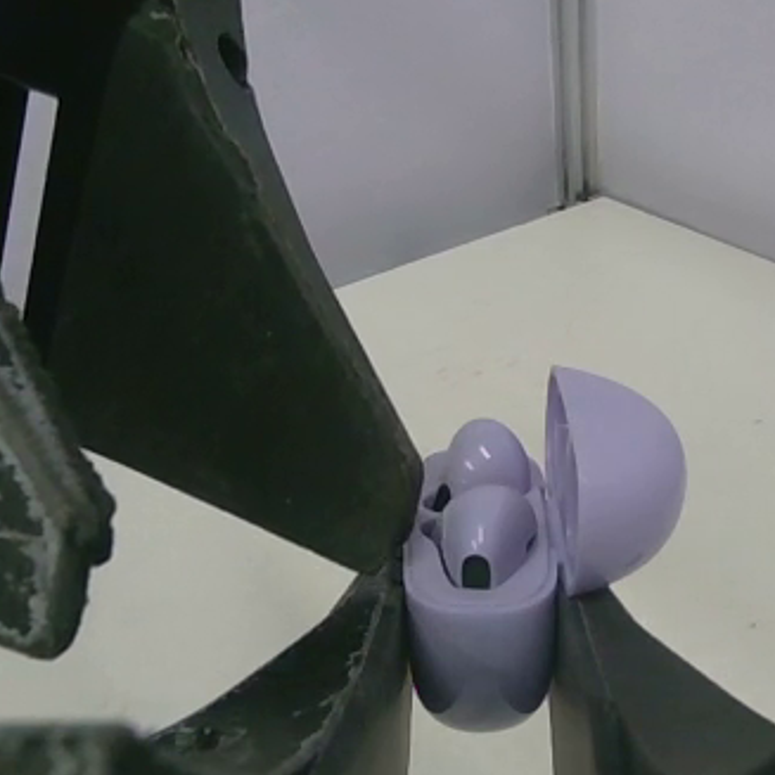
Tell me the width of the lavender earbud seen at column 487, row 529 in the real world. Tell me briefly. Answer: Probably around 0.014m.
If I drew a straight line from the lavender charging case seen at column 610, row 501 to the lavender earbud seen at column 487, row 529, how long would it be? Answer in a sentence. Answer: It comes to 0.019m.
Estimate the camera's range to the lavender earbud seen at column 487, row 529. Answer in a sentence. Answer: It's about 0.122m away.
